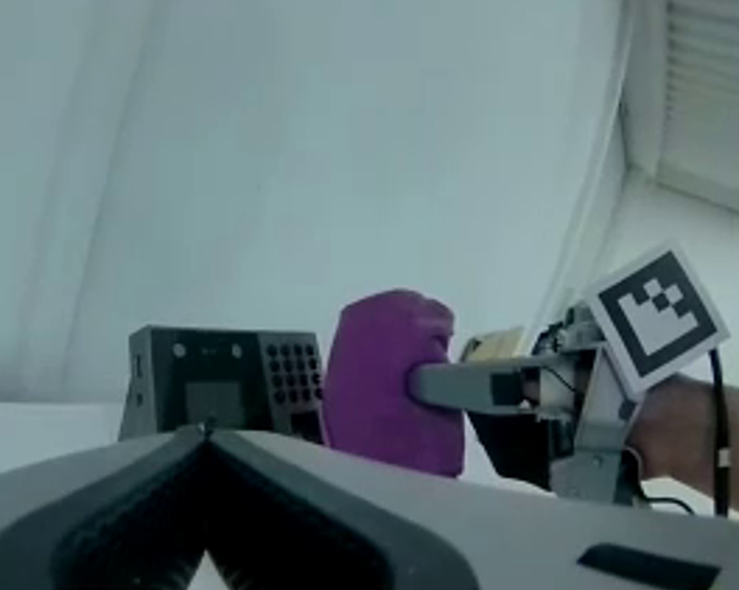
**Question:** What's the 3D distance the spot at pixel (x=533, y=90) to the spot at pixel (x=317, y=230)?
a. 76.1 cm
b. 51.9 cm
c. 111.6 cm
**Answer:** a

**Question:** What's the straight distance from the spot at pixel (x=236, y=353) over to the spot at pixel (x=188, y=314)?
a. 15.0 cm
b. 31.4 cm
**Answer:** a

**Question:** What's the range from the camera to the spot at pixel (x=309, y=415)?
a. 62.0 cm
b. 32.2 cm
**Answer:** b

**Question:** farther from camera: the spot at pixel (x=132, y=185) or the spot at pixel (x=188, y=314)?
a. the spot at pixel (x=188, y=314)
b. the spot at pixel (x=132, y=185)
**Answer:** a

**Question:** Please determine how far apart the spot at pixel (x=457, y=236) and the spot at pixel (x=309, y=415) are.
a. 94.2 cm
b. 63.0 cm
c. 28.2 cm
d. 42.2 cm
**Answer:** b

**Question:** Which sits further from the lens, the spot at pixel (x=457, y=236) or the spot at pixel (x=317, y=230)?
a. the spot at pixel (x=317, y=230)
b. the spot at pixel (x=457, y=236)
**Answer:** b

**Question:** Distance of the spot at pixel (x=533, y=90) from the lens?
a. 141.4 cm
b. 97.8 cm
**Answer:** b

**Question:** Say the depth of the spot at pixel (x=236, y=353).
a. 29.0 cm
b. 13.3 cm
**Answer:** a

